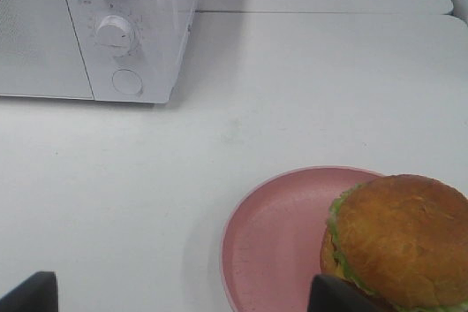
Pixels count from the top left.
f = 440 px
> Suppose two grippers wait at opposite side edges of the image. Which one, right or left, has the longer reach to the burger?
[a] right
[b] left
b
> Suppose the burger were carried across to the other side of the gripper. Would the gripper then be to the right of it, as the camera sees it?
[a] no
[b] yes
b
